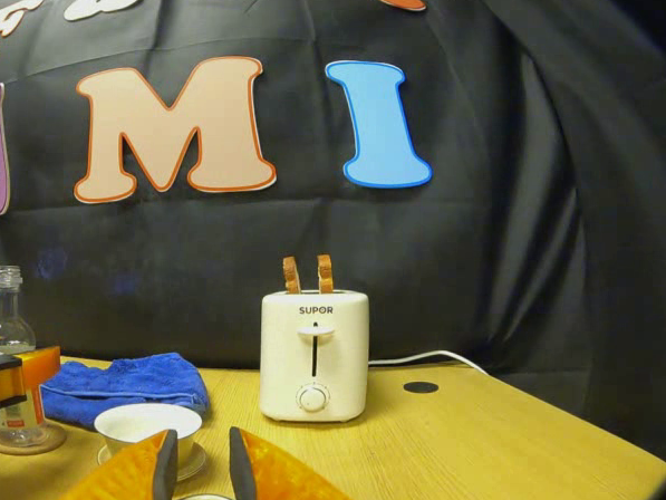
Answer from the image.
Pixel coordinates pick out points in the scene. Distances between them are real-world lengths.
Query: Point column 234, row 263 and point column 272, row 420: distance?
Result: Best guess: 32.0 cm.
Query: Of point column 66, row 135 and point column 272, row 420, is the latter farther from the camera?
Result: No
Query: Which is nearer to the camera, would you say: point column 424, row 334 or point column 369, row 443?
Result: Point column 369, row 443 sits closer.
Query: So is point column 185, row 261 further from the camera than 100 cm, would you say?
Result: No
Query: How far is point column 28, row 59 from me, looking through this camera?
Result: I'd estimate 53.6 cm.
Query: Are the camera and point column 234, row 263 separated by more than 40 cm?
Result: Yes
